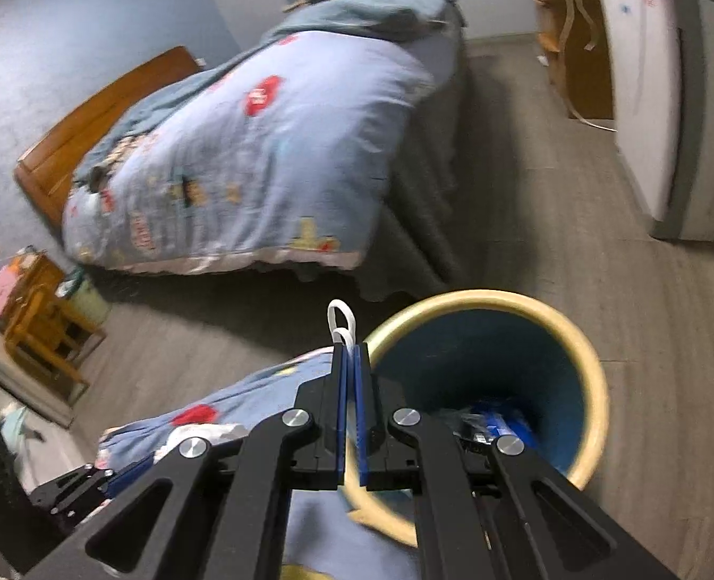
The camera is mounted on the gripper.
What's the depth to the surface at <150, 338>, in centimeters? 102.3 centimeters.
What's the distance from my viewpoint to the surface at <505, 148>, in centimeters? 93.5 centimeters.
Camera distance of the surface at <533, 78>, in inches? 49.2 inches.
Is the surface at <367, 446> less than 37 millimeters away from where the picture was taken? No.
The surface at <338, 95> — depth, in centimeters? 32.5 centimeters.
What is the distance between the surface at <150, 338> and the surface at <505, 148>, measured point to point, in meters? 1.416 meters.
